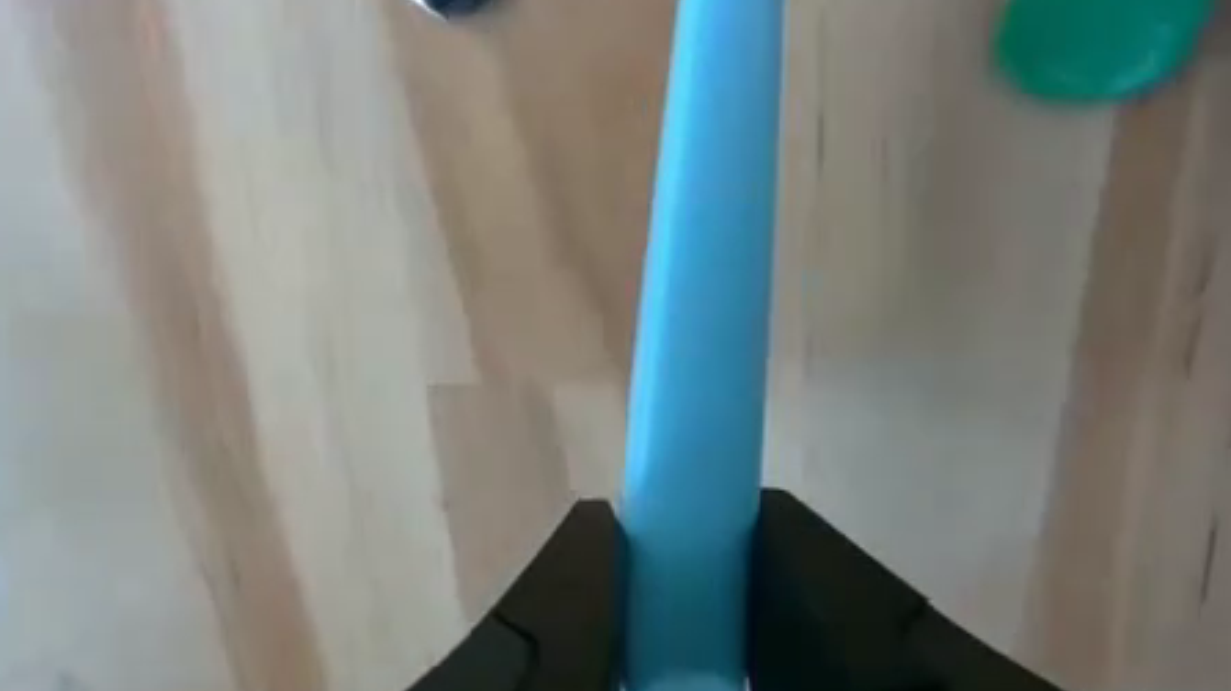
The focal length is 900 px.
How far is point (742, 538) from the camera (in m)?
0.091
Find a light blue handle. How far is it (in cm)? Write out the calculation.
Location: (698, 287)
Edges: (643, 294), (769, 304)
Size in pixels = √((769 - 643)² + (304 - 294)²) = 126 px
Actual size ≈ 1.2 cm
Depth = focal length · actual size / size in pixels = 900 · 1.2 / 126 = 8.6 cm
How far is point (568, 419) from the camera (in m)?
0.127
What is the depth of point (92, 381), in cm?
13.2
